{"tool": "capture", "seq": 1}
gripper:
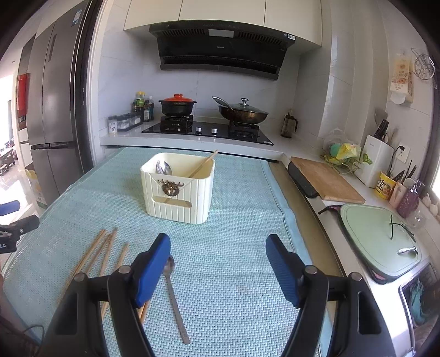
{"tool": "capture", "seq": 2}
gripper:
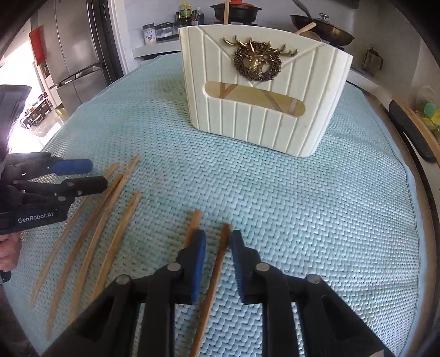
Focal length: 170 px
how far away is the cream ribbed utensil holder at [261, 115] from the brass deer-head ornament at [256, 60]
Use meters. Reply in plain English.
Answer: Best guess: 0.056 metres.
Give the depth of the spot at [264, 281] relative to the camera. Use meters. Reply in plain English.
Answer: Depth: 0.063 metres.
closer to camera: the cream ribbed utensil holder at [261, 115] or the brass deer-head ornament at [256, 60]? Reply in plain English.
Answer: Closer: the brass deer-head ornament
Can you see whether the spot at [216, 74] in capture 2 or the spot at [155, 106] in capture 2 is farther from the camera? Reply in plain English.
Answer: The spot at [155, 106] in capture 2.
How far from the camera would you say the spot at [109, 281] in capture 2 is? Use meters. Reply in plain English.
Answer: It's 0.103 metres away.
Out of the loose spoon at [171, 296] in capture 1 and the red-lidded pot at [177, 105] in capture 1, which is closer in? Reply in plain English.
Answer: The loose spoon is the nearer one.
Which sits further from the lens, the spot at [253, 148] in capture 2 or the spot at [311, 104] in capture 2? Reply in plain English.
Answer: Farther: the spot at [253, 148] in capture 2
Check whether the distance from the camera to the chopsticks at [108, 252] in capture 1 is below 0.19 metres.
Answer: no
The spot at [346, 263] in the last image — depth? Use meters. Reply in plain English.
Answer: 0.107 metres.
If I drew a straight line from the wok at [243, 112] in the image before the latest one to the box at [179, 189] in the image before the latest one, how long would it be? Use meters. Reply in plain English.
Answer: Approximately 0.714 metres.
